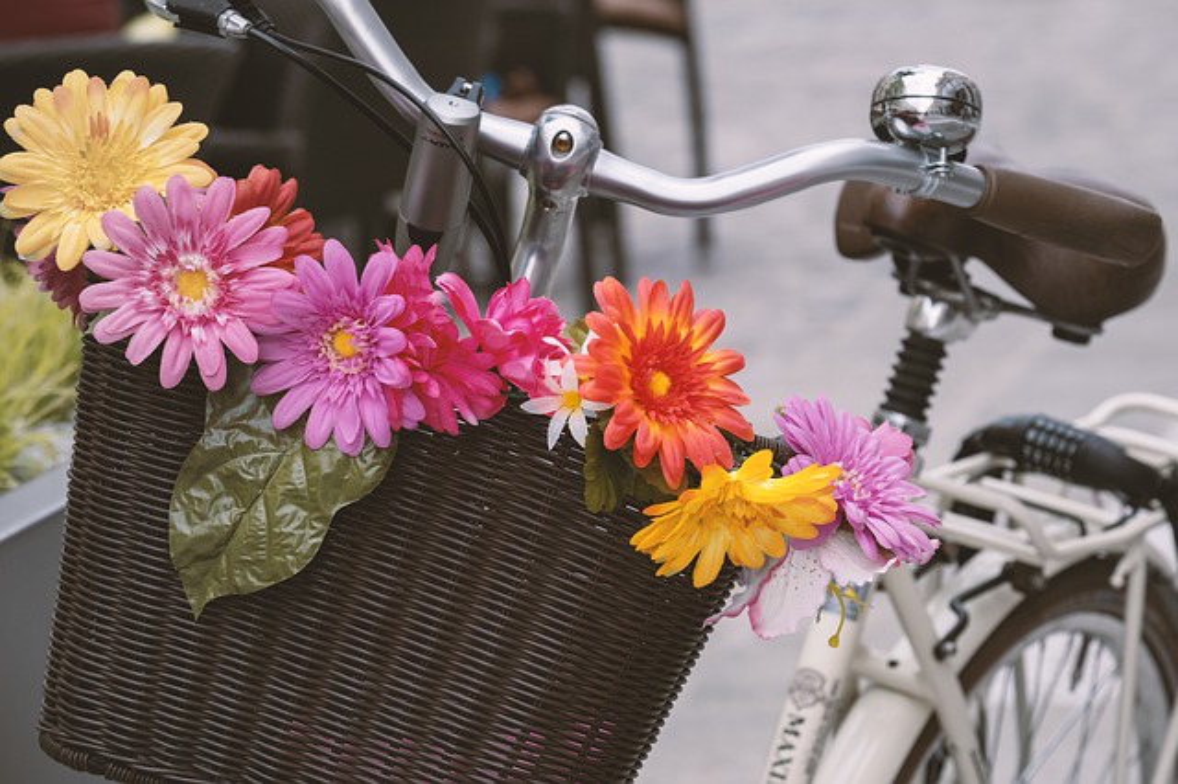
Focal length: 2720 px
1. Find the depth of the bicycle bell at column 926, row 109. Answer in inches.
~57.7 inches
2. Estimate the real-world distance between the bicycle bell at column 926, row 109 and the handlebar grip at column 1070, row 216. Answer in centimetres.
~15.7 centimetres
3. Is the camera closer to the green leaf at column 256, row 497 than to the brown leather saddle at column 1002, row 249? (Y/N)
Y
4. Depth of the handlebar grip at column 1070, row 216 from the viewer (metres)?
~1.579 metres
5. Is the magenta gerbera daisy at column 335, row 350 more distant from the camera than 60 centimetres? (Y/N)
Y
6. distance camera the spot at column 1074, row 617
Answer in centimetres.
~209.5 centimetres
